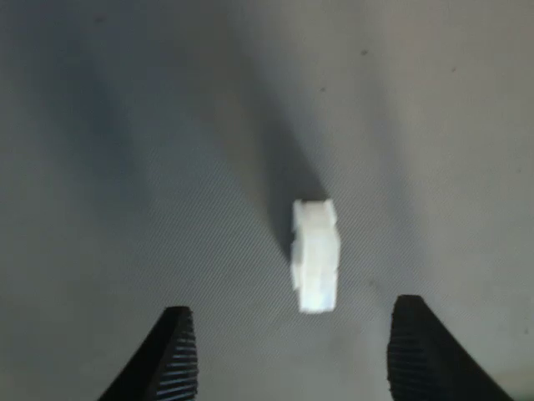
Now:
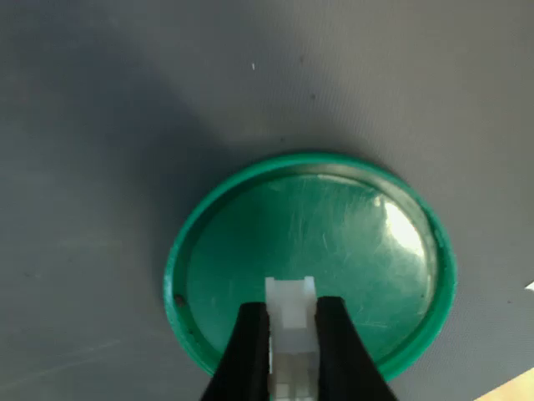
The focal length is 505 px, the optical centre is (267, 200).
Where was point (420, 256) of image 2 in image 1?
out of view
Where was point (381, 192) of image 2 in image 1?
out of view
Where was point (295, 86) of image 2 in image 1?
out of view
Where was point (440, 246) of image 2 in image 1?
out of view
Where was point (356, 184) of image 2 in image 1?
out of view
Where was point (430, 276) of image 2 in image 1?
out of view
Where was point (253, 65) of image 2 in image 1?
out of view
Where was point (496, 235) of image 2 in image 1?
out of view
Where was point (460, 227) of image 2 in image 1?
out of view
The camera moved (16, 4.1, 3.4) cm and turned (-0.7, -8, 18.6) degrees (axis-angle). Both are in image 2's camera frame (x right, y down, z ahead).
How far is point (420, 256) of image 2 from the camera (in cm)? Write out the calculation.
In image 1: out of view, so can't triangulate
Depth by eye ≈ 15.6 cm
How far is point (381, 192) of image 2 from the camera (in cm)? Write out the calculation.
In image 1: out of view, so can't triangulate
Depth by eye ≈ 14.6 cm
